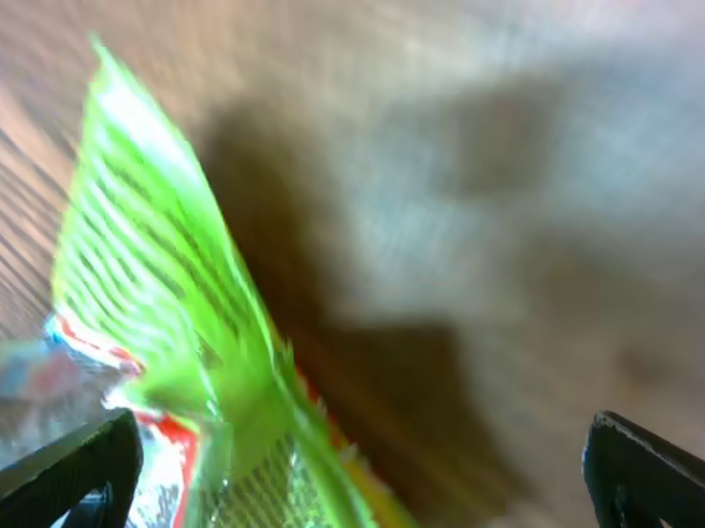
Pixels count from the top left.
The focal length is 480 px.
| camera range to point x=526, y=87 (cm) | 10.8 |
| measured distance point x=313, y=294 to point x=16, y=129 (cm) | 11.1 |
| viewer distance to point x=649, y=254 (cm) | 10.7 |
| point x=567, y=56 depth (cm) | 10.5 |
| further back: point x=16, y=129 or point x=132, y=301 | point x=16, y=129 |
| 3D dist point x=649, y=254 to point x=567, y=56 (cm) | 4.8 |
